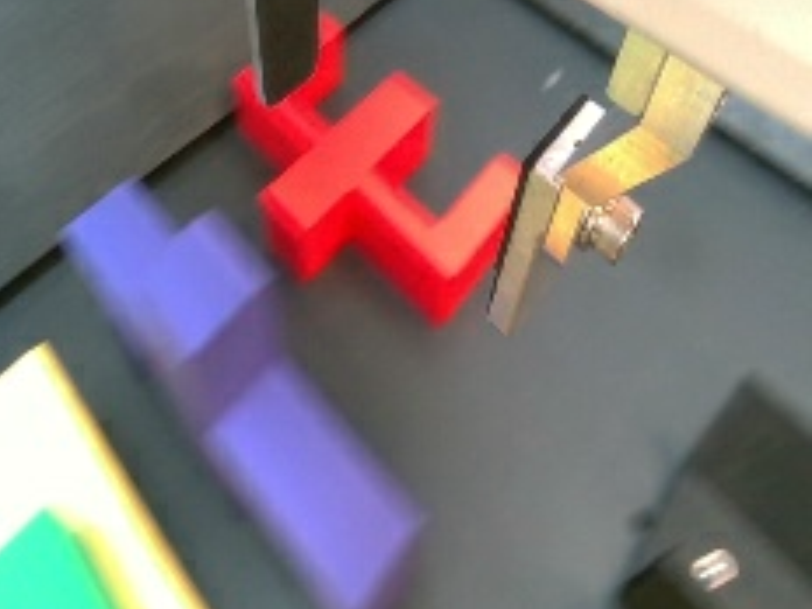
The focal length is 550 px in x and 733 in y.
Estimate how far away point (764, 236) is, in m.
0.306
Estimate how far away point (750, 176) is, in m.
0.327
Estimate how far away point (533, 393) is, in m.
0.260
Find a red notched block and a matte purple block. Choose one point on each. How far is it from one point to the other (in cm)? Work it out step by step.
Red notched block: pixel (341, 183), depth: about 27.7 cm
Matte purple block: pixel (211, 309), depth: about 15.8 cm
Offset in the image plane: about 5.6 cm
Depth offset = 27.7 - 15.8 = 11.9 cm
Straight-line distance = sqrt(offset in the image plane^2 + depth offset^2) = sqrt(5.6^2 + 11.9^2) = 13.2 cm
